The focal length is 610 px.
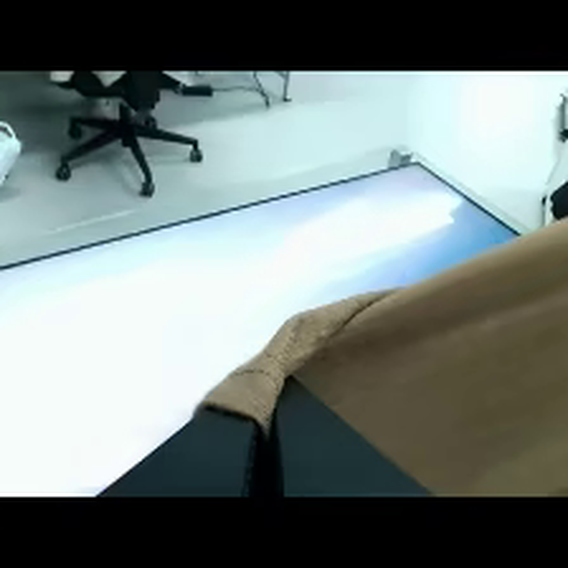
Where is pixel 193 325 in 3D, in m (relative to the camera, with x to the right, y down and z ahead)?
(-0.114, 0.052, 0.977)

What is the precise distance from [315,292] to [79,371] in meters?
0.415

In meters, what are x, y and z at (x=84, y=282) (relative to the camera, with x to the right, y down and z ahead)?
(-0.301, -0.018, 1.019)

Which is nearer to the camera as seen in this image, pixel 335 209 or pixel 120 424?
pixel 120 424

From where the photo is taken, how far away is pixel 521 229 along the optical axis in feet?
4.183

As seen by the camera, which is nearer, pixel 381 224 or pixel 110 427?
pixel 110 427

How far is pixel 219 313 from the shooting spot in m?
1.003

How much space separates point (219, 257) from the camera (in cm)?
110.5

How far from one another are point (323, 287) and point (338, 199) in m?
0.290

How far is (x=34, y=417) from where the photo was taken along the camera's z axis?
815 mm

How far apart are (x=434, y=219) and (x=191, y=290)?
0.556 metres

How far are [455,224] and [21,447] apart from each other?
92.4 centimetres

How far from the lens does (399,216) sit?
1.266 metres

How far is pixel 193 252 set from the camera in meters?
1.107

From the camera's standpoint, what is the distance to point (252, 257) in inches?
43.92

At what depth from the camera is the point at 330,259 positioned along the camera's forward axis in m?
1.135

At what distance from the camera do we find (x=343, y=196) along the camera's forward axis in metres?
1.299

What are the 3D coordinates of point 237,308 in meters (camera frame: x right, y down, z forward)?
(-0.047, 0.024, 1.016)

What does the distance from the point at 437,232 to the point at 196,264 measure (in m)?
0.503

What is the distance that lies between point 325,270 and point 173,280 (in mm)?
276

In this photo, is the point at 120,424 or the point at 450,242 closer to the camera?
the point at 120,424
